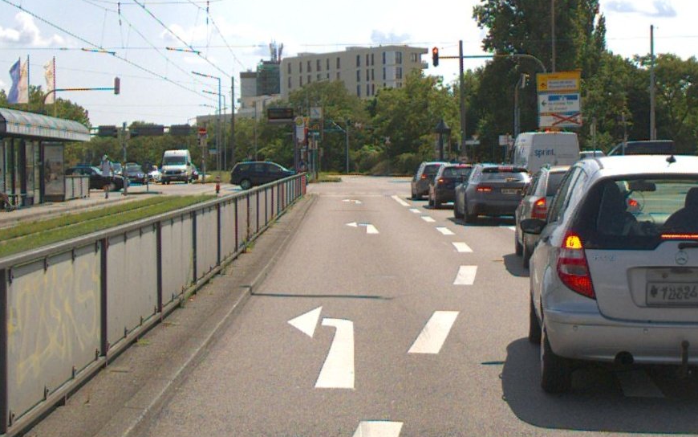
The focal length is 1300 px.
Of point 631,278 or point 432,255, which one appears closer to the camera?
point 631,278

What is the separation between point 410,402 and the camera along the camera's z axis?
8.39 meters

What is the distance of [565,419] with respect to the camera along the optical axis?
26.1 ft

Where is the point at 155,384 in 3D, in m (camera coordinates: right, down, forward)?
(-1.26, 1.03, 8.55)

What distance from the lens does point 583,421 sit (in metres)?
7.86

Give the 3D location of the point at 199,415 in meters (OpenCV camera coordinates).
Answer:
(-0.91, 1.14, 7.97)

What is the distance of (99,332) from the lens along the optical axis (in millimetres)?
8763

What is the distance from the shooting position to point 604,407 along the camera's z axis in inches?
329

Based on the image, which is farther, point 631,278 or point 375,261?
point 375,261

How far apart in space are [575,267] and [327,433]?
1.92 m

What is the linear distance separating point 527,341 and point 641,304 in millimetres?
3393

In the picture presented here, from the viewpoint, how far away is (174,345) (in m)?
10.3

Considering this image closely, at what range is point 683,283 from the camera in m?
8.11

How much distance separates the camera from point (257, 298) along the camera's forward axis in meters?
14.7

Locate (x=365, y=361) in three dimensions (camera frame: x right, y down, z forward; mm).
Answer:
(130, 1076, 10262)

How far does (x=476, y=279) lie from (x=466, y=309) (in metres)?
3.39

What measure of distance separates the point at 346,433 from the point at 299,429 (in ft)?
0.91

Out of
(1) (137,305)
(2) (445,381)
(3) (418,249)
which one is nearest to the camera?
(2) (445,381)

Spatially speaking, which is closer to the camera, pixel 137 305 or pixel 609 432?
pixel 609 432

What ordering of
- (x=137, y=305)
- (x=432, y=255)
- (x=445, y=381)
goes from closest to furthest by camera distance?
(x=445, y=381)
(x=137, y=305)
(x=432, y=255)

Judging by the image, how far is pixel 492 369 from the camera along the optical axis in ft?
32.8

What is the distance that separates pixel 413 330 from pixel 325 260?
844cm

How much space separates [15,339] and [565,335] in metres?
3.48
